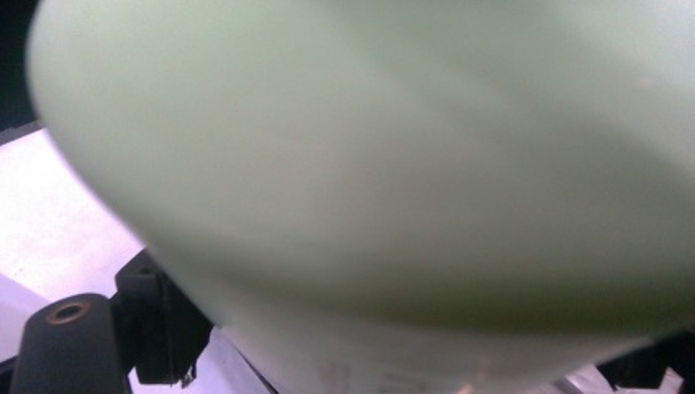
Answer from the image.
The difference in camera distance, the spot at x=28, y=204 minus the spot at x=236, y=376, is seven centimetres.
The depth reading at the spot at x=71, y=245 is twenty-nine centimetres.
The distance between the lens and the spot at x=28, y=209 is thirty centimetres.
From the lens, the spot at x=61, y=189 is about thirty-two centimetres away.
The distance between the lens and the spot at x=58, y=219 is thirty centimetres.
